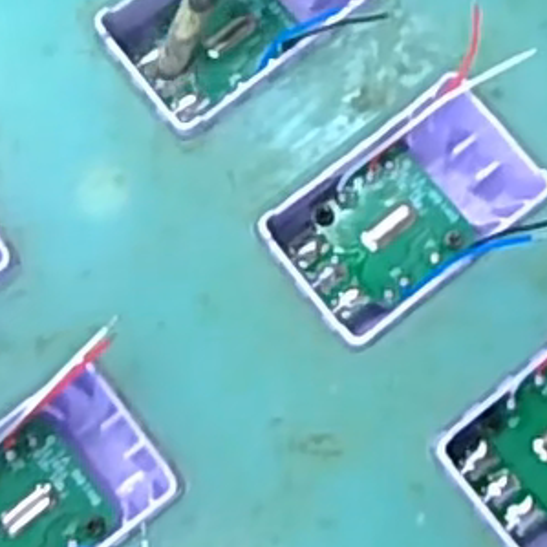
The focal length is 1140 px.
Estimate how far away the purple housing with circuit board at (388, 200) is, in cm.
14.0
